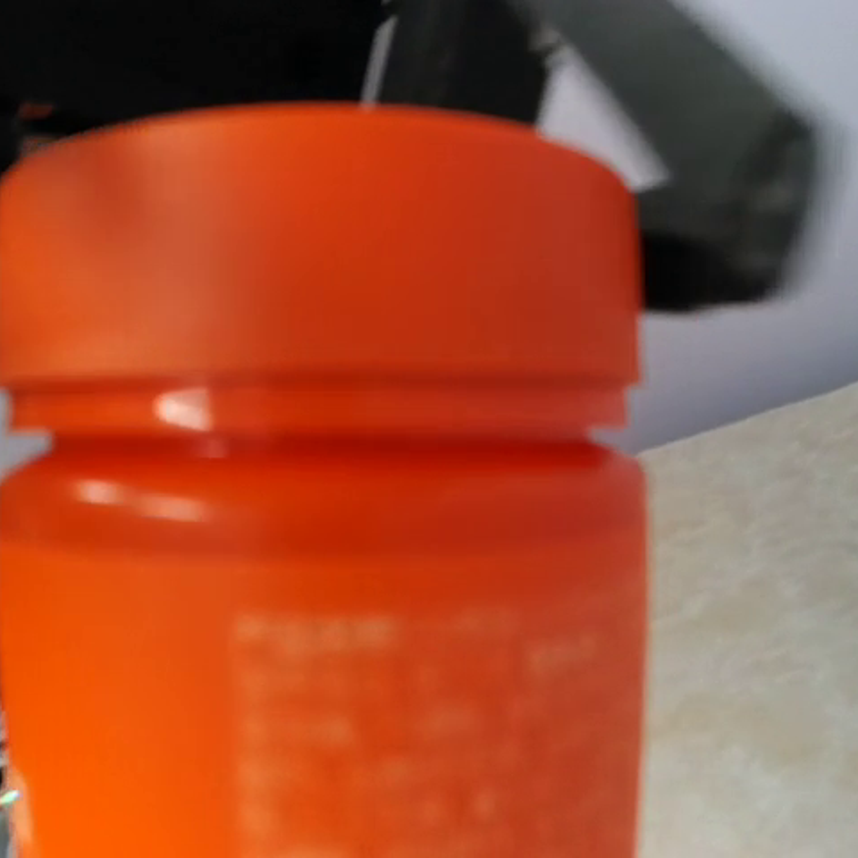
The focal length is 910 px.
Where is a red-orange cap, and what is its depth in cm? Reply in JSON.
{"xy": [301, 240], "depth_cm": 4.9}
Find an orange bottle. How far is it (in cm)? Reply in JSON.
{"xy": [320, 594], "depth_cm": 5.3}
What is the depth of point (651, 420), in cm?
74.0
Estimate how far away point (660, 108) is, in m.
0.074
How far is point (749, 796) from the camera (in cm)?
39.2
